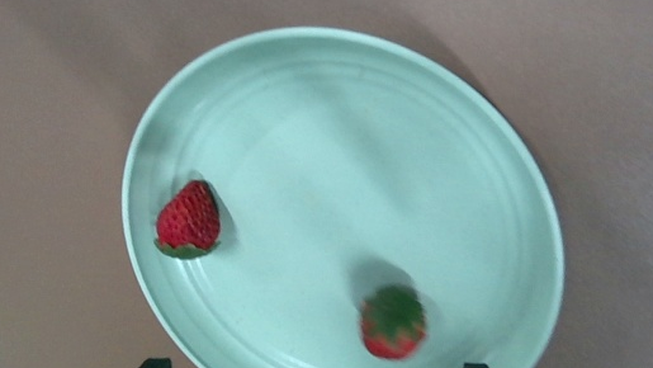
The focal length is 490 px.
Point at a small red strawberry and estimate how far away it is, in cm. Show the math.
Pixel: (188, 223)
Edges: (187, 183), (187, 258)
Apparent size = 258 - 183 = 75 px
Actual size: about 3.6 cm
Depth = focal length * actual size / apparent size = 490 * 3.6 / 75 = 23.5 cm
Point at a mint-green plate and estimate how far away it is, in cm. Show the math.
Pixel: (360, 168)
Edges: (150, 105), (535, 362)
Apparent size = sqrt((535 - 150)^2 + (362 - 105)^2) = 463 px
Actual size: about 19.4 cm
Depth = focal length * actual size / apparent size = 490 * 19.4 / 463 = 20.5 cm
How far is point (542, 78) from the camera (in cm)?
18.9
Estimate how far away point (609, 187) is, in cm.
19.8
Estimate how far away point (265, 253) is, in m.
0.250
